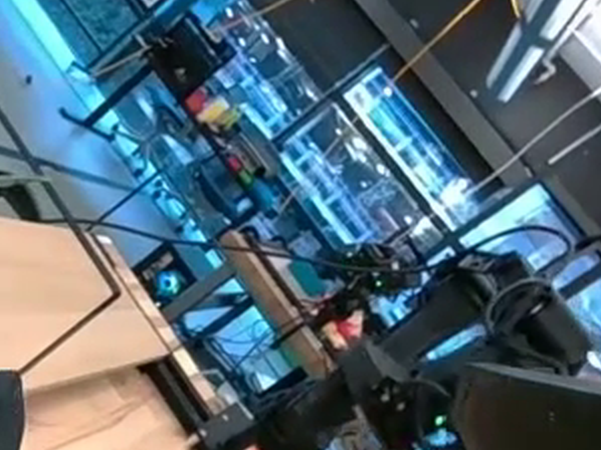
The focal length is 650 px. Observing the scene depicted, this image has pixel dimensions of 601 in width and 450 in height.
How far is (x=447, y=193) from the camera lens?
363.5cm

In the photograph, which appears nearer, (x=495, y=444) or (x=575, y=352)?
(x=495, y=444)

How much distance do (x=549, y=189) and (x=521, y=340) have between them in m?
3.289

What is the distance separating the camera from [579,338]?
58.9 centimetres

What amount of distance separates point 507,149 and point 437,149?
0.346 meters

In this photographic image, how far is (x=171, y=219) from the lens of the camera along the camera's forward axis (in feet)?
11.524

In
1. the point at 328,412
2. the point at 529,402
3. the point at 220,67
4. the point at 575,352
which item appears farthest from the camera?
the point at 220,67

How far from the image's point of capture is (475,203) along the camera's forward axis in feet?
11.932

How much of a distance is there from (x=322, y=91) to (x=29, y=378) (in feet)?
10.597

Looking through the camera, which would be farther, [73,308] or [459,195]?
[459,195]

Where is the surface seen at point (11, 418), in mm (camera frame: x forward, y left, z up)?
(91, 44, -29)

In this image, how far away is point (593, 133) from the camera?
12.106 feet

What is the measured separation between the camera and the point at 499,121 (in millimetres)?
3661

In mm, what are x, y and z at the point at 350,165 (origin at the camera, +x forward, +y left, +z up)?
(3607, -245, 307)

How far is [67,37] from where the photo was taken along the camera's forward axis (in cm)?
354.2

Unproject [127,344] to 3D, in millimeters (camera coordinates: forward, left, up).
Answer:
(716, 197, -136)

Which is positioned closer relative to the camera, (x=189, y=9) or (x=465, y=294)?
(x=465, y=294)

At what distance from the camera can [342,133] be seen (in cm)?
360.7

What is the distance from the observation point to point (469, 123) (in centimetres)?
364.0

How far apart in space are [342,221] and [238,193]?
0.578 metres

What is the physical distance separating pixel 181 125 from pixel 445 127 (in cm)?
137.7

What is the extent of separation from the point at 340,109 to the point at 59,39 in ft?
5.236

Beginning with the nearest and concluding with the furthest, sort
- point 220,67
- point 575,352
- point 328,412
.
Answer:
point 575,352 → point 328,412 → point 220,67
